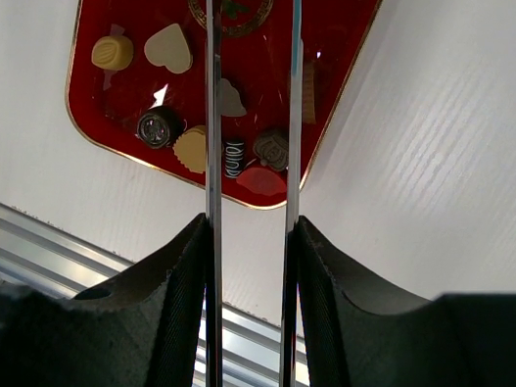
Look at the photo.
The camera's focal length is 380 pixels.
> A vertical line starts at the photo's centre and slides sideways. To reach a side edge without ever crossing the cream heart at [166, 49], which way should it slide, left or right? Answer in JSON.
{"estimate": "right"}
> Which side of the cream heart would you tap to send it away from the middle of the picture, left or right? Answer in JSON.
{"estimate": "right"}
